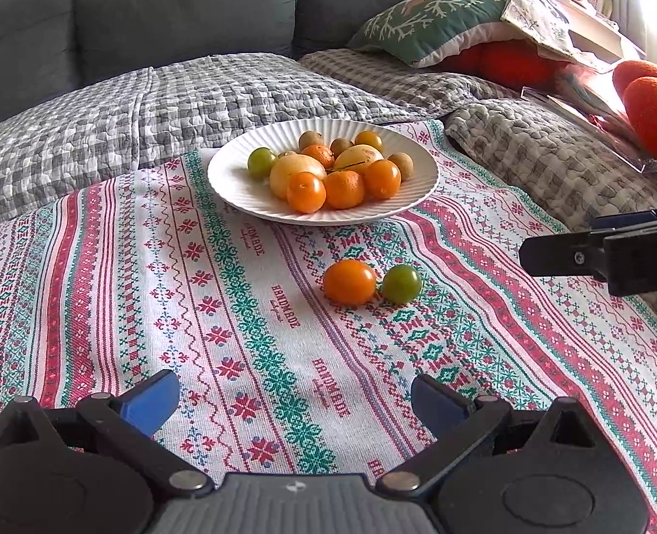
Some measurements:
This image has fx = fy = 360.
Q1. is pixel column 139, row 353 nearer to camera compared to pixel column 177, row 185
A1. Yes

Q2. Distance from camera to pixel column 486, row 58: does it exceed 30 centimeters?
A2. Yes

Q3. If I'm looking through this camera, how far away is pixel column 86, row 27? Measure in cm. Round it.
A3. Roughly 60 centimeters

